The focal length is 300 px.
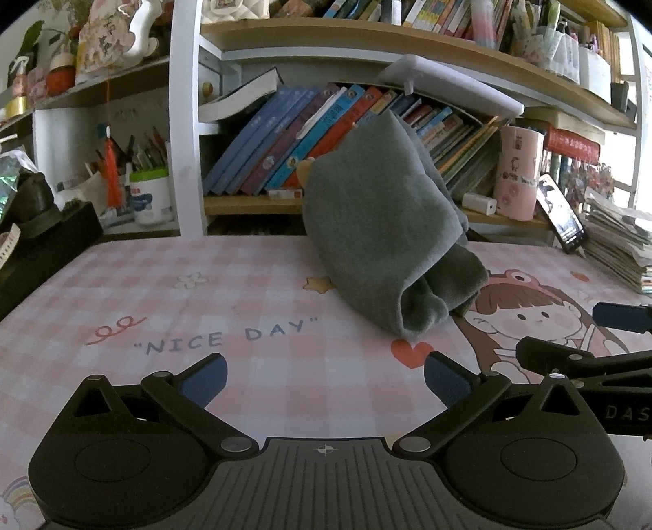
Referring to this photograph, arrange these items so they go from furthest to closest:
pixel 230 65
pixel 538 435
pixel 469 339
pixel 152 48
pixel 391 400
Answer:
pixel 230 65 > pixel 152 48 > pixel 469 339 > pixel 391 400 > pixel 538 435

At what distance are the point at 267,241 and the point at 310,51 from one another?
345 mm

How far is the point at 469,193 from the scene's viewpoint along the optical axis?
0.473 metres

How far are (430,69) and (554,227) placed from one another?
1.198 ft

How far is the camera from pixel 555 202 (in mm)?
451

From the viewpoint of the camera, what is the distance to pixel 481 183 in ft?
1.589

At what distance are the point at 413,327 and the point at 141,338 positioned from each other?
0.219 meters

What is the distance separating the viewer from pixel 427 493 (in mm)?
43

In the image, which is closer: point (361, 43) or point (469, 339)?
point (469, 339)

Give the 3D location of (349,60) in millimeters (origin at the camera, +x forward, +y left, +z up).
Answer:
(442, -42, 397)

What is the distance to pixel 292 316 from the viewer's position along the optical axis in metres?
0.254

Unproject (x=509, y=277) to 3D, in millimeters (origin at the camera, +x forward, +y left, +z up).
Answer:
(333, -230, 4)

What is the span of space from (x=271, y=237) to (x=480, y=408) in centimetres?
38.4

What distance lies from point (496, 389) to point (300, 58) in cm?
59.3

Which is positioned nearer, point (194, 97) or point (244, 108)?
point (194, 97)

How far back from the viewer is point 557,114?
417mm

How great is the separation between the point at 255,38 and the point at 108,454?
20.74 inches

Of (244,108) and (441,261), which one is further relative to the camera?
(244,108)

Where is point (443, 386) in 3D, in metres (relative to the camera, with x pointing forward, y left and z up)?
(0.112, -0.048, -0.043)

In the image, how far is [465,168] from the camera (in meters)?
0.479

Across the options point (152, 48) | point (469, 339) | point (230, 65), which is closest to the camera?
point (469, 339)

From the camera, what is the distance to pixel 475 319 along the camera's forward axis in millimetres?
252

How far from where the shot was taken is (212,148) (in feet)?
1.560
